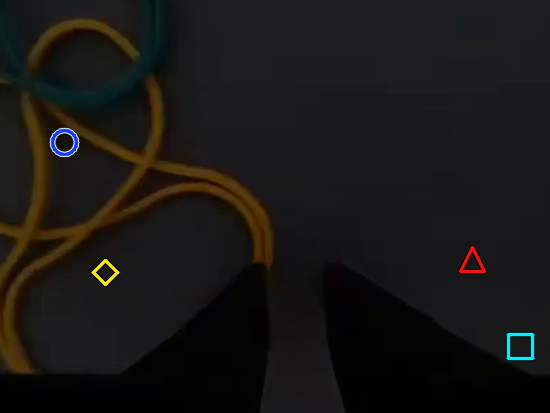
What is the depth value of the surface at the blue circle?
10.2 centimeters.
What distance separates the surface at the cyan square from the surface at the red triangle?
2.6 centimeters.
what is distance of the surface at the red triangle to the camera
10.7 centimeters.
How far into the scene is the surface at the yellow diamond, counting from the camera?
11.0 centimeters.
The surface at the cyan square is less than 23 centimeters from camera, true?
Yes.
